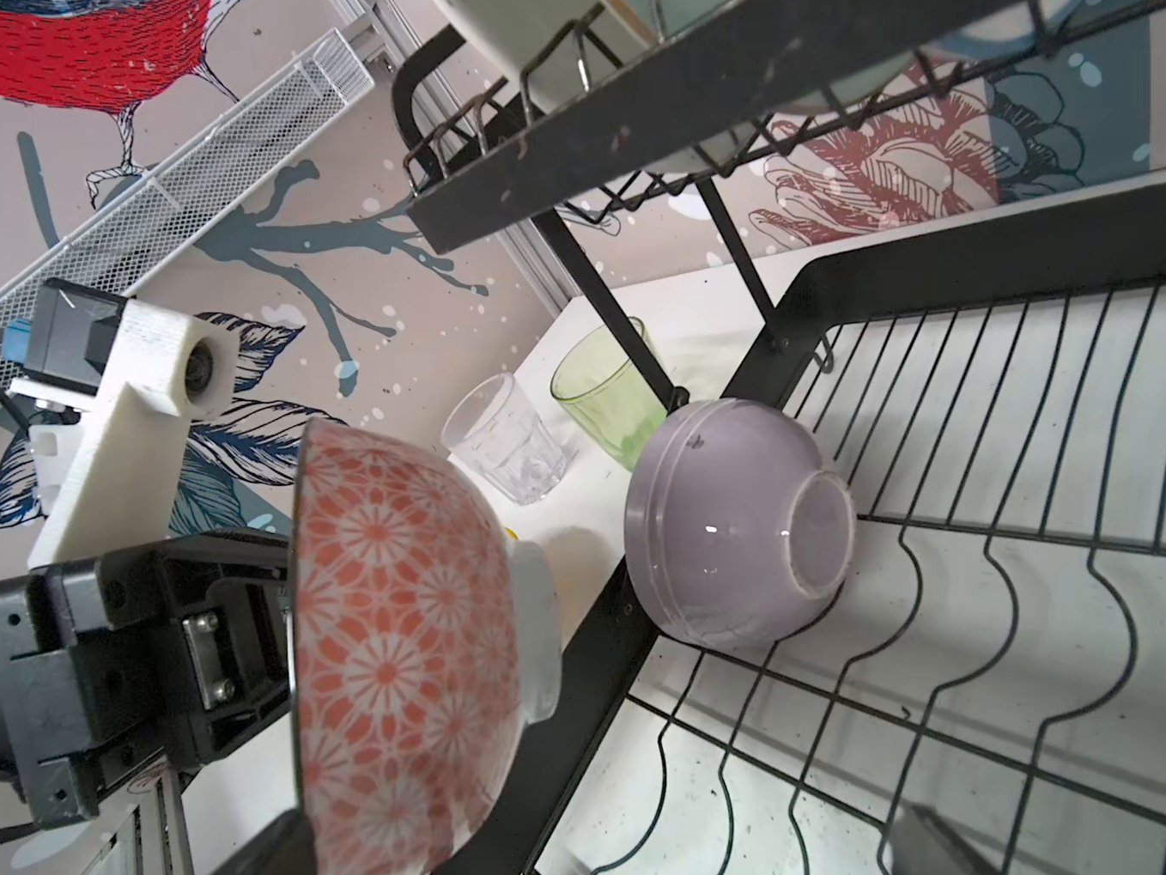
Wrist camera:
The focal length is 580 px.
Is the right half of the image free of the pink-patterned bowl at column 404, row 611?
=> yes
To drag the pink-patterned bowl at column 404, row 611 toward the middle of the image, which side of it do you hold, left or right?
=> right
